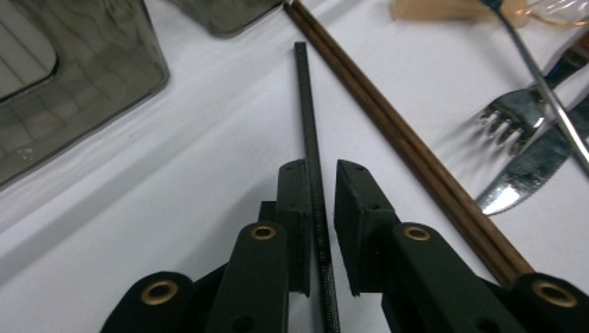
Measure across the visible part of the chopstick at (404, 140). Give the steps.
True size ≈ 1.2 cm
Edges: (394, 149), (414, 132)
Size in the image = √((414 - 394)² + (149 - 132)²) = 26 px
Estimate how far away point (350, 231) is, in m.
0.081
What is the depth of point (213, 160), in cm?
12.7
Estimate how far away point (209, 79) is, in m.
0.145
